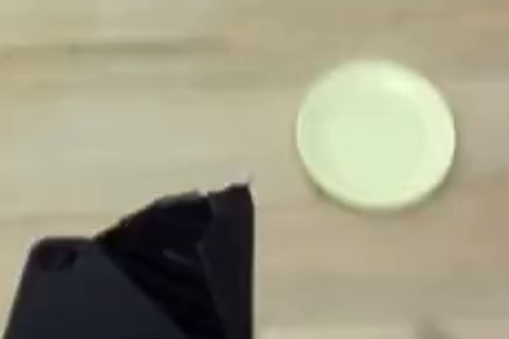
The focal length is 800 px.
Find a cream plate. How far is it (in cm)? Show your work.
Location: (375, 130)
Edge pixels: (296, 134), (455, 134)
Size in pixels = 455 - 296 = 159 px
Real size ~ 11.5 cm
Depth = focal length * real size / size in pixels = 800 * 11.5 / 159 = 57.9 cm
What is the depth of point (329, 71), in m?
0.610
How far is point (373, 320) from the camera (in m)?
0.545
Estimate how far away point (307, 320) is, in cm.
54.6
